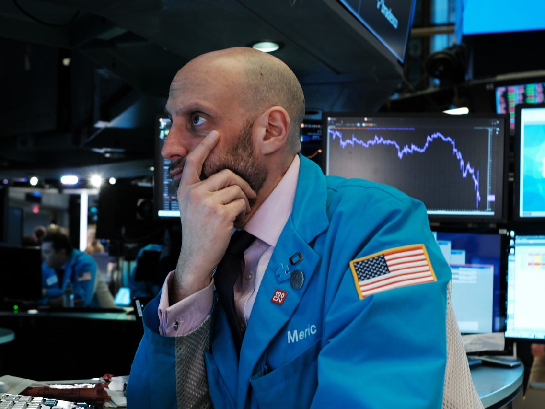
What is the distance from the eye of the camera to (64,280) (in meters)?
4.37

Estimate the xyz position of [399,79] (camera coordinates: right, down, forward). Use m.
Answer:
(0.70, -0.68, 3.27)

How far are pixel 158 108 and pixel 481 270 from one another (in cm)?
258

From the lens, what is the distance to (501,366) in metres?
1.88

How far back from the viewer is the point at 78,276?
4.38m

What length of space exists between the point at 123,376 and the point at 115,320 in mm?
2108

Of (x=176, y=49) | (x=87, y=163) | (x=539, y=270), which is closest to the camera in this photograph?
(x=539, y=270)

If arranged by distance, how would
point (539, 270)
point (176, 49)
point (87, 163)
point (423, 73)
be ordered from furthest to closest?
point (423, 73) > point (87, 163) > point (176, 49) > point (539, 270)

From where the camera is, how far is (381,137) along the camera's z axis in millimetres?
2014

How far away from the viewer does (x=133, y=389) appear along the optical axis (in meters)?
1.23

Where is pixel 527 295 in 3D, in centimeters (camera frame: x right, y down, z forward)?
(83, 29, 193)

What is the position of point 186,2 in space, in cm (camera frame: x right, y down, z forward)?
(-30, -72, 213)

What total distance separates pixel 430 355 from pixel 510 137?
1.77 metres

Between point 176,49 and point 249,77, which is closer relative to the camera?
point 249,77

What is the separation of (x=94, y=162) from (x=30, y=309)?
131cm

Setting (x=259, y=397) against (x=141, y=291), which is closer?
(x=259, y=397)

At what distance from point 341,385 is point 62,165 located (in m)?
4.64

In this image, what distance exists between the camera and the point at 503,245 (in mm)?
1979

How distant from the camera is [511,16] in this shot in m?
4.66

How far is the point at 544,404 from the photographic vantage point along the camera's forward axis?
1875 mm

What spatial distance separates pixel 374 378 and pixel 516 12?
14.7 feet

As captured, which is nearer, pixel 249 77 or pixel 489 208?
pixel 249 77

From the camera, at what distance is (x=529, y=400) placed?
1.91 m
